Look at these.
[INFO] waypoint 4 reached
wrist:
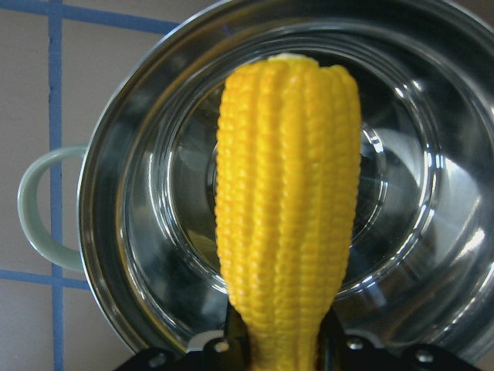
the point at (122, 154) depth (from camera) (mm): 180
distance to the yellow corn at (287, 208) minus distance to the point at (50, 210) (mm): -209
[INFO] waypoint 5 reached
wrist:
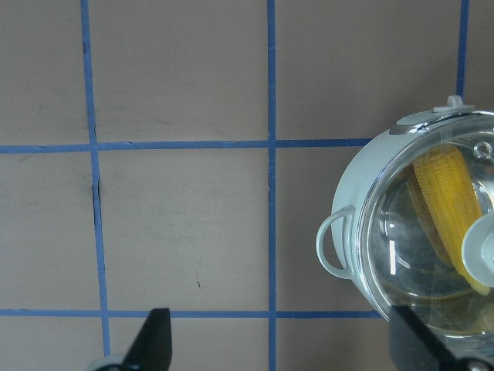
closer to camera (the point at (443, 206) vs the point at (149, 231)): point at (443, 206)
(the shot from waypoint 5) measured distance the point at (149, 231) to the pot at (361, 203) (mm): 291
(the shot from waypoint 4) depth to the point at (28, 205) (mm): 190
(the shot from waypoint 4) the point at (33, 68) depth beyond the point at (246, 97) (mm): 172
